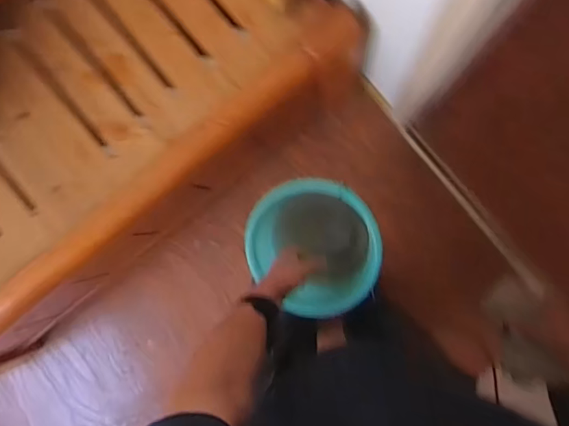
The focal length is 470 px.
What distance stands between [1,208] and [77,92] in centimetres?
35.6

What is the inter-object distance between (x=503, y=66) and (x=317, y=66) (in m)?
0.701

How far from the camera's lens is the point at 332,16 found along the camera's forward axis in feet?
3.447

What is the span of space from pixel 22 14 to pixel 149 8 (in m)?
0.322

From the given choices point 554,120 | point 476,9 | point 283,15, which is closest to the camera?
point 476,9

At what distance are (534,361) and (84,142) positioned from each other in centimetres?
106.4

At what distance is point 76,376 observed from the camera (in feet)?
5.187

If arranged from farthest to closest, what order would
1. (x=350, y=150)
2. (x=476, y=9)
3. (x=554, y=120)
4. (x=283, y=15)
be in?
(x=350, y=150) → (x=554, y=120) → (x=283, y=15) → (x=476, y=9)

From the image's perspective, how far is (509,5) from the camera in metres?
0.617

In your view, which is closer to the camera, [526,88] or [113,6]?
[113,6]

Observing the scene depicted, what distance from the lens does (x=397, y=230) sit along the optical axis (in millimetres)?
1585

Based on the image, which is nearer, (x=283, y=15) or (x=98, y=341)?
(x=283, y=15)

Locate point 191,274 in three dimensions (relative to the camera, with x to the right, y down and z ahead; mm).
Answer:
(-309, 207, 1558)

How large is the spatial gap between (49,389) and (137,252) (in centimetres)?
57.1

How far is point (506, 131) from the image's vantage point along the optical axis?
145.3cm

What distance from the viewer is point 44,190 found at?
117.5cm

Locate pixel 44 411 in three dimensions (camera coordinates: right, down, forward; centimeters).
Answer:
(-81.7, 67.7, 159.6)

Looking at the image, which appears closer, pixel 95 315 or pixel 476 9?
pixel 476 9

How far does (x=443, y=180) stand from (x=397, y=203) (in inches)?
6.67

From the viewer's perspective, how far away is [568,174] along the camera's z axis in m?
1.299

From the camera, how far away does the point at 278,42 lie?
43.18 inches

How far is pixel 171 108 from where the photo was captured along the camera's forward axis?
1.143 metres

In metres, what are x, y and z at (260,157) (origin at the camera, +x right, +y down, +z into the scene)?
(-0.079, -0.180, 1.512)
